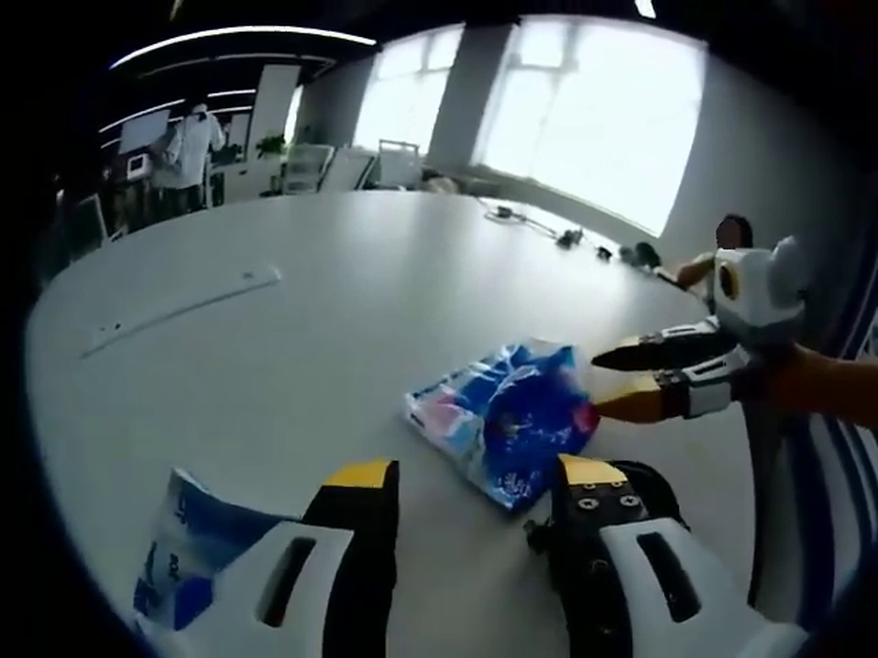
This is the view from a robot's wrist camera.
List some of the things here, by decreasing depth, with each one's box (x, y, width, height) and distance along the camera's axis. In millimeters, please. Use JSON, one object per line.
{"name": "white chair", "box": [283, 144, 52, 51], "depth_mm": 2226}
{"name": "green potted plant", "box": [257, 134, 28, 25], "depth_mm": 2081}
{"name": "white chair", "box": [376, 140, 45, 49], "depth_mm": 1802}
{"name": "white chair", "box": [320, 148, 56, 44], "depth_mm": 1239}
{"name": "black cable", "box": [473, 197, 136, 63], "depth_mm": 947}
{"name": "blue plastic bag", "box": [405, 341, 193, 170], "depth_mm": 183}

